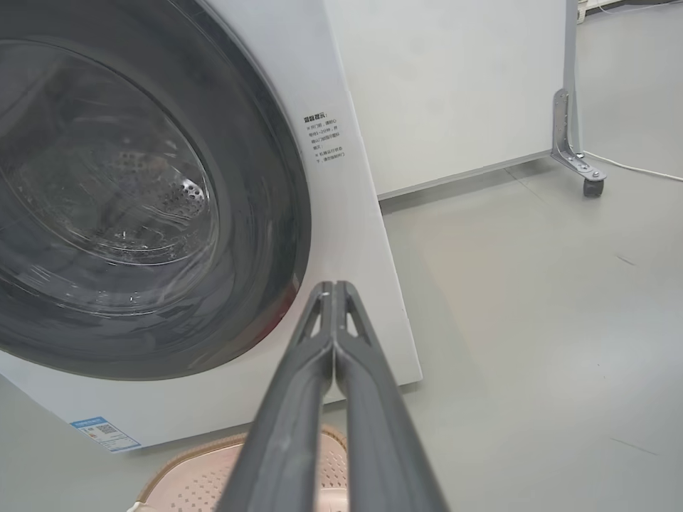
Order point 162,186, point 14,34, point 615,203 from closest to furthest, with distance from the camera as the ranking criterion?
point 14,34, point 162,186, point 615,203

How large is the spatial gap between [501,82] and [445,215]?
36.1 centimetres

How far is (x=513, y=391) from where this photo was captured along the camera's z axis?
54.7 centimetres

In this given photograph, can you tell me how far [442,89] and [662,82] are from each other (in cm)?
108.8

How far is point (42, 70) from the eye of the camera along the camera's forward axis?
1.068 feet

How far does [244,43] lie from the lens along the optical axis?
0.319m

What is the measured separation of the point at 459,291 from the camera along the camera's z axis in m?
0.773

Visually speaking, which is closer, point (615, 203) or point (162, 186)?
point (162, 186)

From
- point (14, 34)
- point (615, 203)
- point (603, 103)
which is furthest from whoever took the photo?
point (603, 103)

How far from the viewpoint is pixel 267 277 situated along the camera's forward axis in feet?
1.364

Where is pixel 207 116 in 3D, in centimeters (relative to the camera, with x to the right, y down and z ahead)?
(-12.3, -12.7, 33.2)

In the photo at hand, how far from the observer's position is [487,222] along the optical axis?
3.125 ft

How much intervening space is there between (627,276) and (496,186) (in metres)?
0.498

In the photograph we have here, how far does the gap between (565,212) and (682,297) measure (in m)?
0.349

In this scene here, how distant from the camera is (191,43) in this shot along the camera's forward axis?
297mm

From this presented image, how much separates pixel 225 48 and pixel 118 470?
2.513ft

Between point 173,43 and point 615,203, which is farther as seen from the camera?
point 615,203

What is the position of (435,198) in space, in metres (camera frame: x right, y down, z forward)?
(0.302, -0.184, 1.147)

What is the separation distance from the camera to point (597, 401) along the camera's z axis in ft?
1.617

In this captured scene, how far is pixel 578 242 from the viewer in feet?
2.574

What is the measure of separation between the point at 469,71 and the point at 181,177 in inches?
30.55

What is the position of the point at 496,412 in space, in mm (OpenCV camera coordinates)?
(244, 246, 527)

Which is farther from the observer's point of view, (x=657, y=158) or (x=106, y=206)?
(x=657, y=158)
